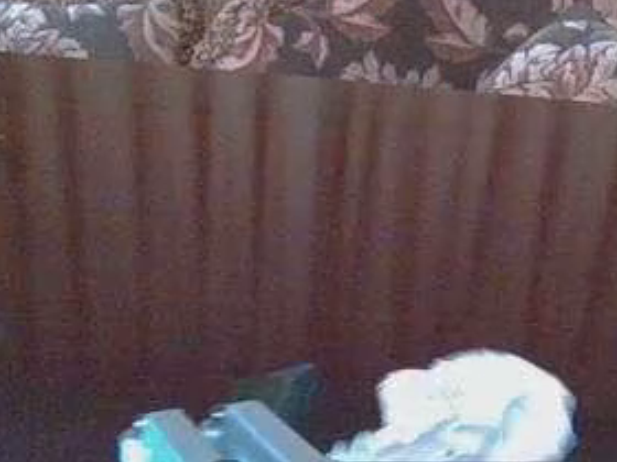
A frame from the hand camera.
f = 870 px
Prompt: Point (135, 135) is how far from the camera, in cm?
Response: About 40.2 centimeters.

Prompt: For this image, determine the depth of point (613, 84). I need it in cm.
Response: The camera is 95.1 centimeters from point (613, 84).

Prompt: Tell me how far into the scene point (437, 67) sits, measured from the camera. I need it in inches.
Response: The camera is 53.0 inches from point (437, 67).

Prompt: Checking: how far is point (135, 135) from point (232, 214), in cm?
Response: 8.8 centimeters

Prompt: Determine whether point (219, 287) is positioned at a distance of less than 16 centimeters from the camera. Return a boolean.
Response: false

